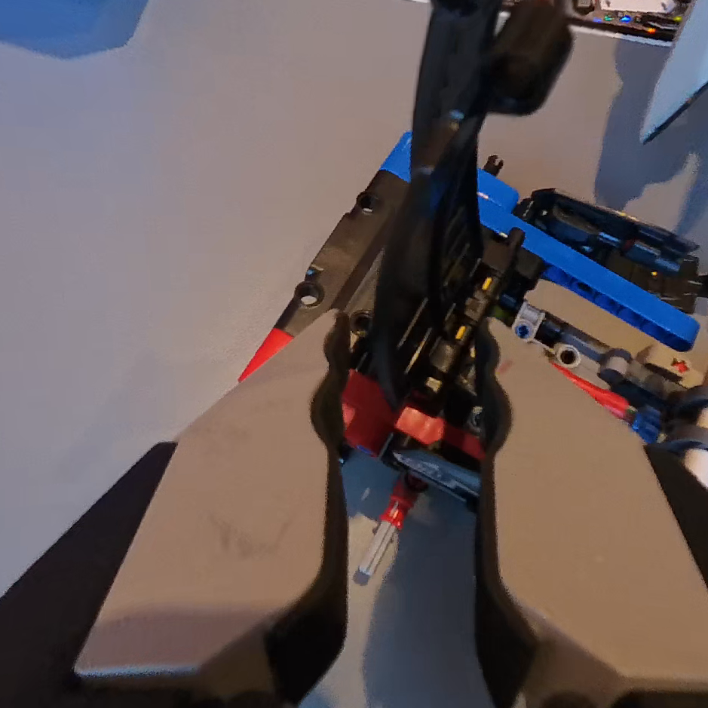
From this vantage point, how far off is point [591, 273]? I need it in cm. Looking through the camera, point [591, 273] is about 16.5 cm away.
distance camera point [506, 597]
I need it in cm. The z-distance from the camera to point [506, 597] is 6.8 cm.
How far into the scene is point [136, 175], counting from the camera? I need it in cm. The depth of point [136, 175] is 21.9 cm.
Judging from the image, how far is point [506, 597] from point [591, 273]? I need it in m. Measured in 3D, the distance from point [506, 597] to point [591, 273] is 0.120 m.
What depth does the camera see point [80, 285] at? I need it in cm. In camera coordinates, point [80, 285] has a depth of 20.4 cm.
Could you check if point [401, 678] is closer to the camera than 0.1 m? no
